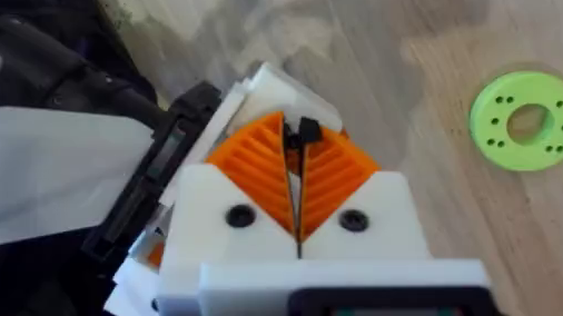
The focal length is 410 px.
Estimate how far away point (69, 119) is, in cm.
16.7
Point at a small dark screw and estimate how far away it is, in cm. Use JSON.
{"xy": [354, 221], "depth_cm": 13.6}
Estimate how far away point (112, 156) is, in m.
0.188
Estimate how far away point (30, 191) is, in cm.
16.1
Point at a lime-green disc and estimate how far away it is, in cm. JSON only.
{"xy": [522, 88], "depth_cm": 34.1}
